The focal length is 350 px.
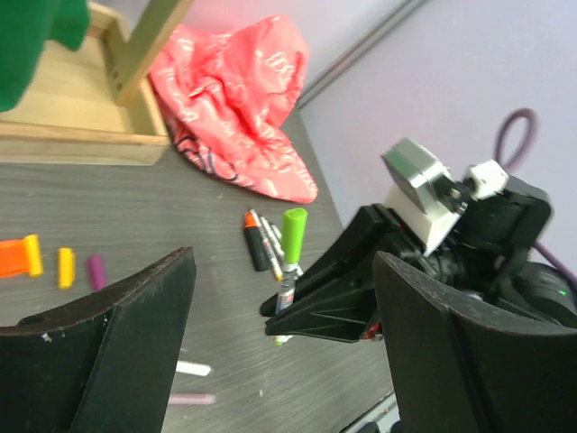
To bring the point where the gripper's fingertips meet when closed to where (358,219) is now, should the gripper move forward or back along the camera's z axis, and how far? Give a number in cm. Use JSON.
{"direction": "forward", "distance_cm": 12.7}

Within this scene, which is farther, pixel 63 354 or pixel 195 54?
pixel 195 54

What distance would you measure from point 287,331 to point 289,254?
0.077 meters

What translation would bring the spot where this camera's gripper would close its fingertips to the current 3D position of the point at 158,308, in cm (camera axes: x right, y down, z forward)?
(-3.7, 1.0, -4.4)

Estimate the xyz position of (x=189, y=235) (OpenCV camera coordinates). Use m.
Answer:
(-0.139, 0.025, 0.496)

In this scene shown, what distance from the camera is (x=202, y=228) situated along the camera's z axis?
519 mm

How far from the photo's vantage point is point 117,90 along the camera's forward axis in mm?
489

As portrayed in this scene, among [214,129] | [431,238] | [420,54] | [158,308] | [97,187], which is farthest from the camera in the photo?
[420,54]

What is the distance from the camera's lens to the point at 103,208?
42.4 centimetres

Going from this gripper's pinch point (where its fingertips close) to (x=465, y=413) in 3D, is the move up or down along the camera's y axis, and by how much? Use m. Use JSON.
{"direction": "down", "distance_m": 0.025}

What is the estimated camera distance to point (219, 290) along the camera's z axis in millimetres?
492

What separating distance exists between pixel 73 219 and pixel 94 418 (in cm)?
37.9

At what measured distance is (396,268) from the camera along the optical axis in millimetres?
121

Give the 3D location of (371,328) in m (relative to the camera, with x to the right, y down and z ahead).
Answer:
(0.067, 0.089, 0.284)

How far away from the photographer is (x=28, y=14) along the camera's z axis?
273mm

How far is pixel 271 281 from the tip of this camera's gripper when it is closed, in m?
0.429

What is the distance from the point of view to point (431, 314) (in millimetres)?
90

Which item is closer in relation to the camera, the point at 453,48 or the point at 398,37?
the point at 453,48

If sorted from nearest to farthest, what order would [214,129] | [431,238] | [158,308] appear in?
[158,308] < [431,238] < [214,129]

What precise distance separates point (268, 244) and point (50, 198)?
314 mm

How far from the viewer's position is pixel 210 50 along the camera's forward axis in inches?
22.80

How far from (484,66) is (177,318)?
2.484 ft

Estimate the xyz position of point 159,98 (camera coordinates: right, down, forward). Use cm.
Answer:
(-18.9, -17.3, 51.1)

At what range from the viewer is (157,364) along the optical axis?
10.5 cm

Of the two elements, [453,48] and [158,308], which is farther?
[453,48]

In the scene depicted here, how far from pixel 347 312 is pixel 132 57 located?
16.55 inches

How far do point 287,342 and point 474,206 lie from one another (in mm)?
358
